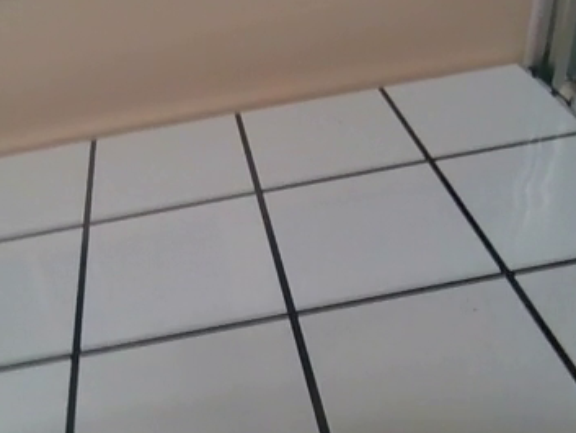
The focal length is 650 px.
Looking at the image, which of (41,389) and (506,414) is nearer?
(506,414)

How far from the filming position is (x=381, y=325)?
0.283 meters

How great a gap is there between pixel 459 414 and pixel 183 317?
0.418 feet

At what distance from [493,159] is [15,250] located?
0.901 feet

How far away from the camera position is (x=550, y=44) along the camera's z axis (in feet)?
1.588

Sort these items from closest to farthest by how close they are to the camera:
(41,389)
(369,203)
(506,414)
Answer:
(506,414), (41,389), (369,203)

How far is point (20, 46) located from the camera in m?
0.431

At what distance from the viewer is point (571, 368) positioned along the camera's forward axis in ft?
0.851

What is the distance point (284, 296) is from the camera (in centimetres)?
30.3

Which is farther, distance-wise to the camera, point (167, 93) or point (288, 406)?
point (167, 93)

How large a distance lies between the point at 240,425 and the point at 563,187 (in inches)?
8.56

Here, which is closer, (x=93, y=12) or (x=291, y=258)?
(x=291, y=258)

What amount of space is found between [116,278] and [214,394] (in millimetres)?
94

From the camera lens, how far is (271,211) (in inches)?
14.05

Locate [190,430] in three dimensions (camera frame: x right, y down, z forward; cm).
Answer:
(-3.9, 8.4, 24.6)

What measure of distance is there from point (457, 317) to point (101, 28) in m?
0.303

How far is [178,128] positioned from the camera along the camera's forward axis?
1.445ft

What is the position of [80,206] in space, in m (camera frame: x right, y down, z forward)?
(-0.123, -0.006, 0.376)

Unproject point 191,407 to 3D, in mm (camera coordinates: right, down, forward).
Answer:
(-39, 78, 255)

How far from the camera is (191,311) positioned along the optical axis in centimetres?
29.9

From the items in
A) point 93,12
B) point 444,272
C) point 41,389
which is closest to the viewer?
point 41,389

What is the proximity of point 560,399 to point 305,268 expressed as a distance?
4.91 inches

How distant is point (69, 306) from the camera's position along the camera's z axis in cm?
30.8
